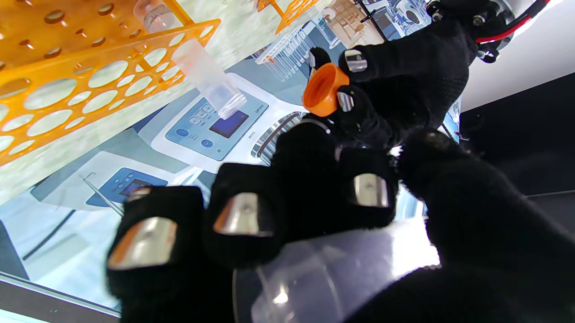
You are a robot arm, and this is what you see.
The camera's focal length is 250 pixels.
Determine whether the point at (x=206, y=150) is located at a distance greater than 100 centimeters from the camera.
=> No
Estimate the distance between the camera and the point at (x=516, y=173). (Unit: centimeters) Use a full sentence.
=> The camera's distance to the point at (x=516, y=173) comes out to 293.6 centimeters.
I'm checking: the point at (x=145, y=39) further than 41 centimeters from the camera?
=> No
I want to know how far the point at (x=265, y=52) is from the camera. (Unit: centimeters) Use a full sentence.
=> The estimated depth of the point at (x=265, y=52) from the camera is 103.7 centimeters.
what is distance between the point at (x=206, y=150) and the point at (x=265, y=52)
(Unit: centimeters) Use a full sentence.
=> A straight line from the point at (x=206, y=150) to the point at (x=265, y=52) would be 56.5 centimeters long.
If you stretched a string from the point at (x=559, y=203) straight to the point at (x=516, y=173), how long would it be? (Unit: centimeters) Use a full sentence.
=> The segment joining the point at (x=559, y=203) and the point at (x=516, y=173) has a length of 50.7 centimeters.
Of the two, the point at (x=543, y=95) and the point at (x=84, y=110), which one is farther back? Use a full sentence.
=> Comparing the point at (x=543, y=95) with the point at (x=84, y=110), the object at greater depth is the point at (x=543, y=95).
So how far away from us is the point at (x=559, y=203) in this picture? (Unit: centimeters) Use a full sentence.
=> The point at (x=559, y=203) appears at a camera distance of 253.6 centimeters.
